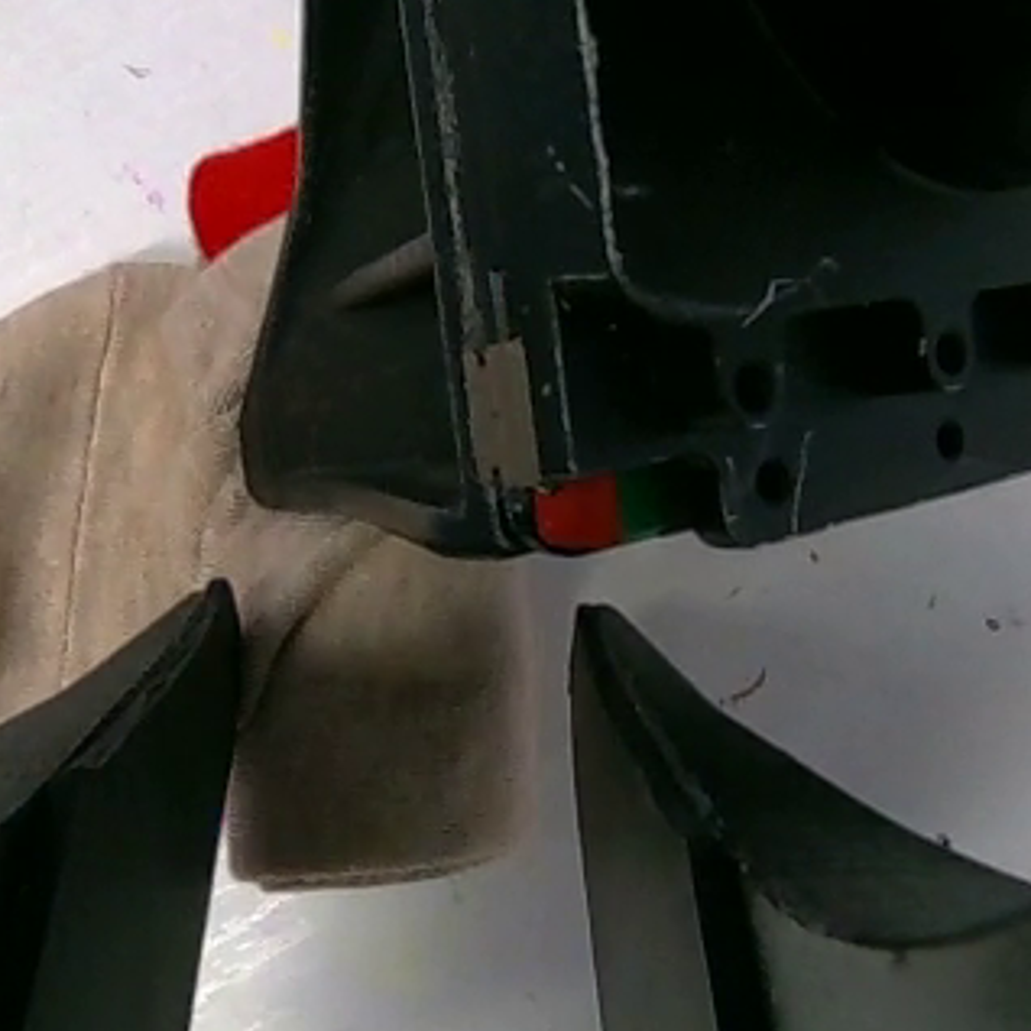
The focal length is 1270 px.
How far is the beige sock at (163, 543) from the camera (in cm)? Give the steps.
Actual span ~ 9.5 cm
Edges: (9, 318), (394, 880)
Apparent span = sqrt((394 - 9)**2 + (880 - 318)**2) = 681 px
Depth = focal length * actual span / apparent span = 1270 * 9.5 / 681 = 17.7 cm
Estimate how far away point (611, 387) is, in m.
0.08
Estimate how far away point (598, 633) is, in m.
0.13
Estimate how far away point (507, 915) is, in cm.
18.4
